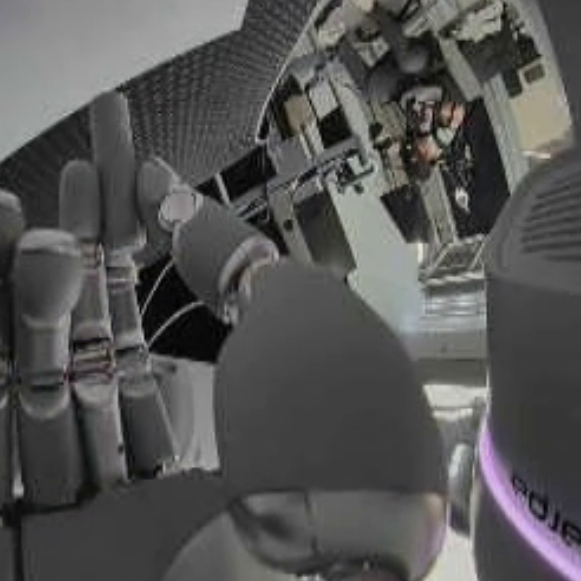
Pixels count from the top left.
Query: What's the camera depth reading for the surface at (369, 24)? Round it. Reply in plain English.
Result: I'd say 2.2 m.
Query: Is the surface at (69, 114) more in the foreground than the surface at (414, 272)? (Y/N)
Result: Y
Query: Work out how far the surface at (457, 338) is from the camera's viewpoint. Round it. Reply in plain English.
Result: Roughly 3.6 m from the viewpoint.
Query: Depth comparison between the surface at (253, 43) and the surface at (303, 211): which is farther? Reply in plain English.
Result: I think the surface at (303, 211).
